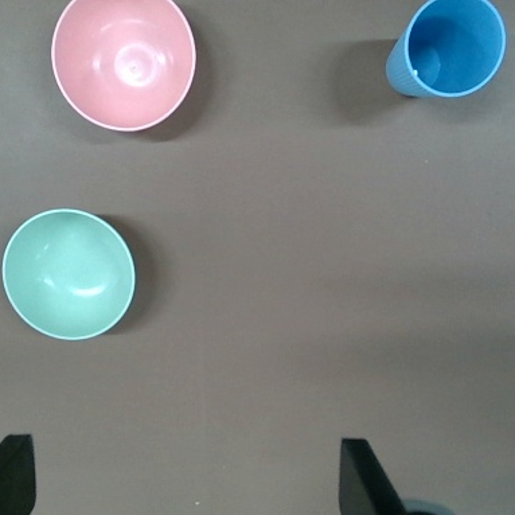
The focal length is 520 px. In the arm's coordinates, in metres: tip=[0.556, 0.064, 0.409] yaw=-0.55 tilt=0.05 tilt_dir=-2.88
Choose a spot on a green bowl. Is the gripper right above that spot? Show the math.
Green bowl: pixel (69, 277)
Where the gripper would land: (227, 256)
Offset right in the picture ~ -0.176 m
Offset up in the picture ~ -0.022 m
Picture right, in the arm's axes = (cos(yaw), sin(yaw)) = (cos(-0.55), sin(-0.55)) = (0.853, -0.523)
Picture up, in the arm's axes = (-sin(yaw), cos(yaw)) = (0.523, 0.853)
Move = offset right * picture right + offset up * picture up = -0.176 * (0.853, -0.523) + (-0.022) * (0.523, 0.853) = (-0.162, 0.073) m
Target = tip + move = (0.556, 0.064) + (-0.162, 0.073) = (0.394, 0.137) m
Length of the move = sqrt((-0.162)**2 + 0.073**2) = 0.178 m
Lined up (within 0.02 m)? 0.178 >= 0.02, so no
